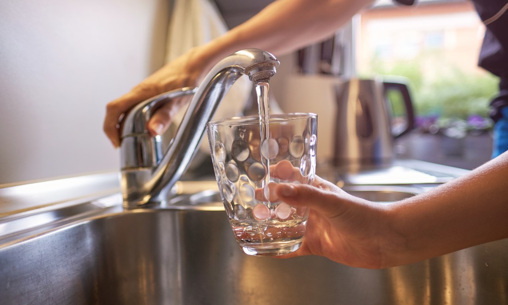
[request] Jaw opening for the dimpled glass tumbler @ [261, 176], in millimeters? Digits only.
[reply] 73
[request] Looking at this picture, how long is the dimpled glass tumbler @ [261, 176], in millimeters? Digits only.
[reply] 103
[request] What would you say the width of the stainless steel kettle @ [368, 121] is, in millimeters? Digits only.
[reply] 173
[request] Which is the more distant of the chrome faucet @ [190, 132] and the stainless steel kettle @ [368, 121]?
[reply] stainless steel kettle
